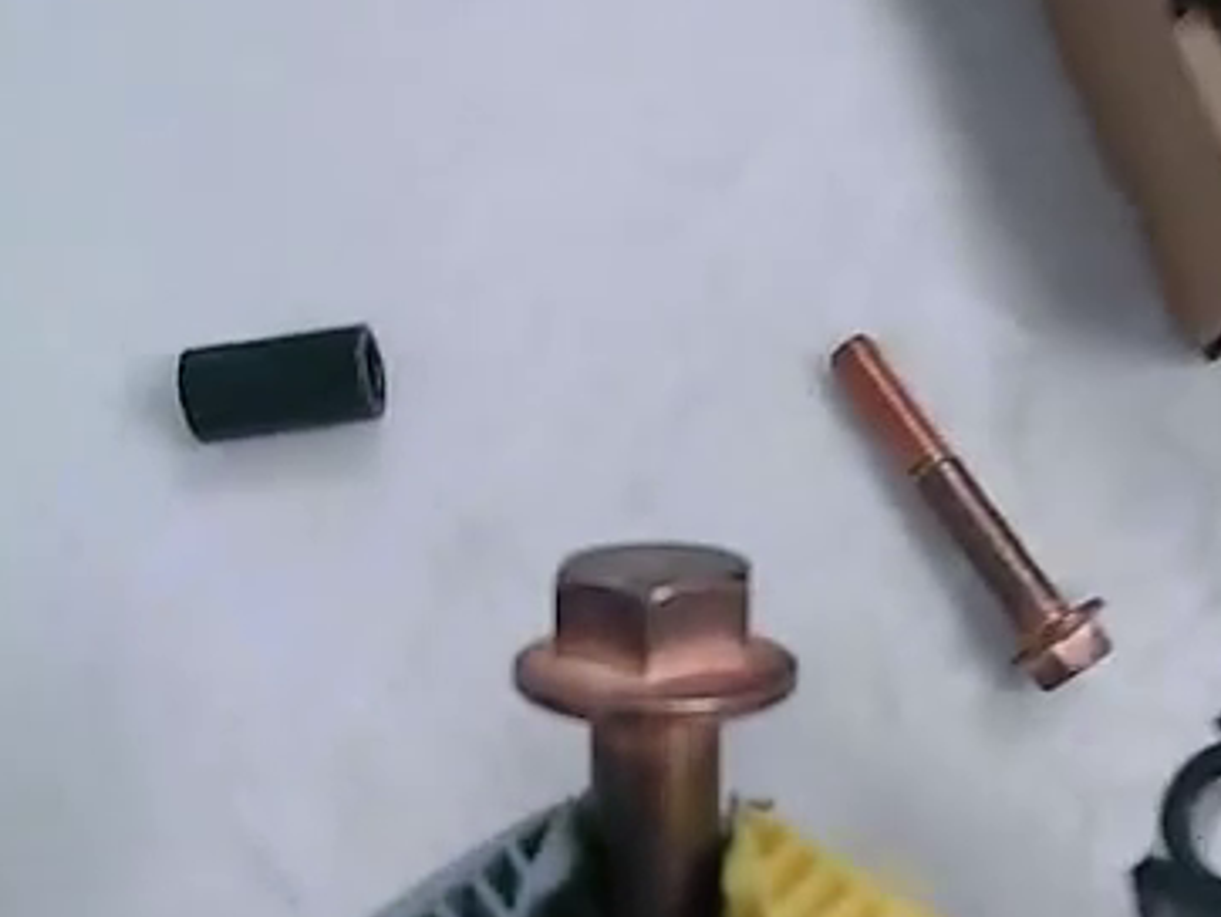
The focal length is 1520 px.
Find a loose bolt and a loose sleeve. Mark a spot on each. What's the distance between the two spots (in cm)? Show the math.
Loose bolt: at (966, 510), depth ≈ 26.7 cm
Loose sleeve: at (285, 382), depth ≈ 26.7 cm
Gap in the image plane ≈ 12.2 cm
Depth gap = 26.7 − 26.7 = 0.0 cm
Total distance = √(gap in the image plane² + depth gap²) = √(12.2² + 0.0²) = 12.2 cm
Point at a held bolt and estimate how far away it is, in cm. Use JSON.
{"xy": [652, 665], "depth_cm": 10.9}
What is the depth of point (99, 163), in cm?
28.7
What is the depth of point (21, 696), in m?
0.279
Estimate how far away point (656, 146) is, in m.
0.283
